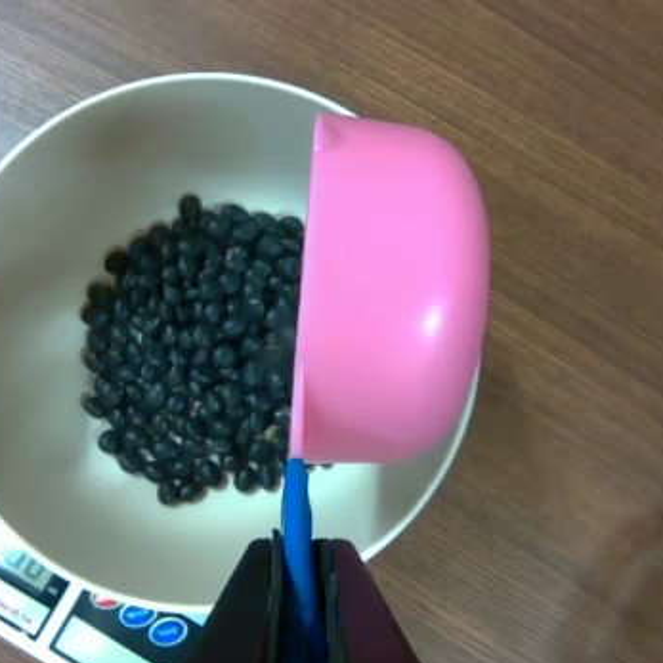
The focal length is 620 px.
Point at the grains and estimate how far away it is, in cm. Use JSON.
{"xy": [186, 373], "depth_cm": 24.3}
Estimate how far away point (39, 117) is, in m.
0.304
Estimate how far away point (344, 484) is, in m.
0.237
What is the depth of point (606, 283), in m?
0.307
